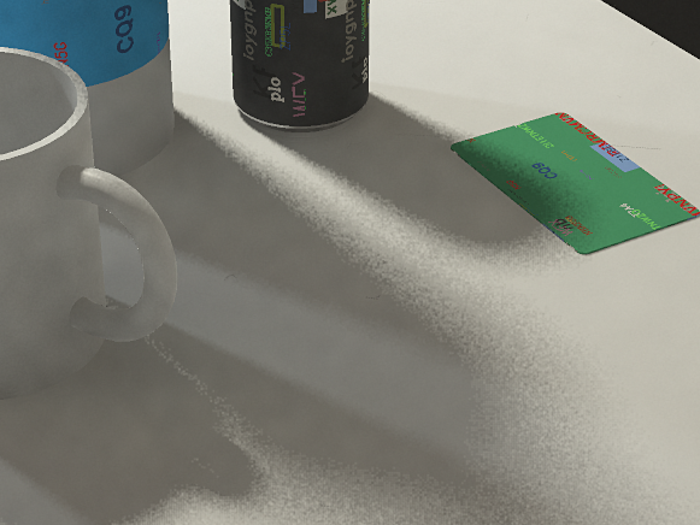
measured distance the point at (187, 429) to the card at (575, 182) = 8 inches
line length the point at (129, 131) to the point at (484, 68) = 6 inches
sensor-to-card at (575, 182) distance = 26 inches
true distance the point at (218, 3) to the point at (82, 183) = 11 inches
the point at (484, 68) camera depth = 29 inches
